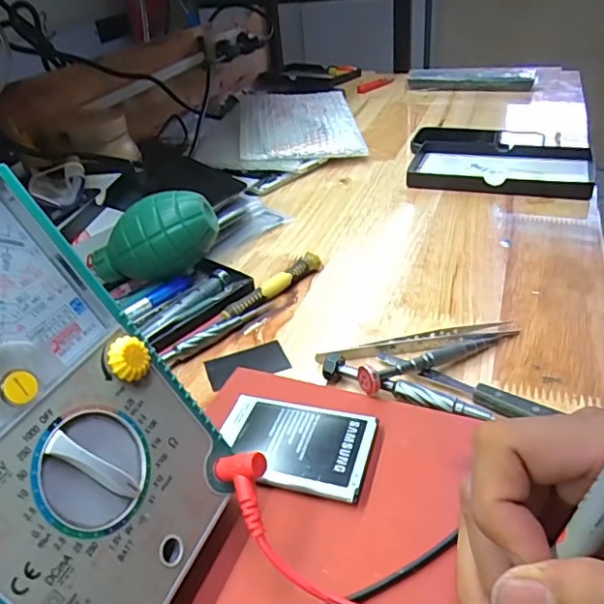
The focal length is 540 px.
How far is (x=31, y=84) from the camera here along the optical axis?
1.946 feet

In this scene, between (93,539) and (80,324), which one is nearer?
(93,539)

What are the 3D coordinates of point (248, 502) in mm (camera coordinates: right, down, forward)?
(-22, 81, 219)

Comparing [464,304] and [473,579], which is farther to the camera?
[464,304]

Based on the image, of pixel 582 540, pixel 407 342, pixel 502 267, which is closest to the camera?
pixel 582 540

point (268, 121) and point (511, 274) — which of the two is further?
point (268, 121)

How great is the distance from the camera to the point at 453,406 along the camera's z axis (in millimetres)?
295

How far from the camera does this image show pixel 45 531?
17.3cm

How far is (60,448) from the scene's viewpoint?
18.2cm

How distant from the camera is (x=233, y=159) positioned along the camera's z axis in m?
0.627

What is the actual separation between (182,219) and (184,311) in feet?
0.214

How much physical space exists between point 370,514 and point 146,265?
241 millimetres

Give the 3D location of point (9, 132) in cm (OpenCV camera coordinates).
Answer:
(-30.1, -17.5, 55.6)

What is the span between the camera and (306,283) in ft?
1.395

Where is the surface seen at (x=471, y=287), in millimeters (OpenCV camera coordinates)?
(127, -11, 405)

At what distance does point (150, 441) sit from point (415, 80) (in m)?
0.878

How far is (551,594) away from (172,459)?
14.0 cm

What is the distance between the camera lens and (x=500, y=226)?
48.8 cm

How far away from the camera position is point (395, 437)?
281 mm

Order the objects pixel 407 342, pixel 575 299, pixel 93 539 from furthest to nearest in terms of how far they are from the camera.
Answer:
pixel 575 299 → pixel 407 342 → pixel 93 539

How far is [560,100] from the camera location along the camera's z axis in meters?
0.932

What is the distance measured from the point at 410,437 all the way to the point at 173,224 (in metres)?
0.219

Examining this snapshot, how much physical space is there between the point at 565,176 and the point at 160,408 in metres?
0.534
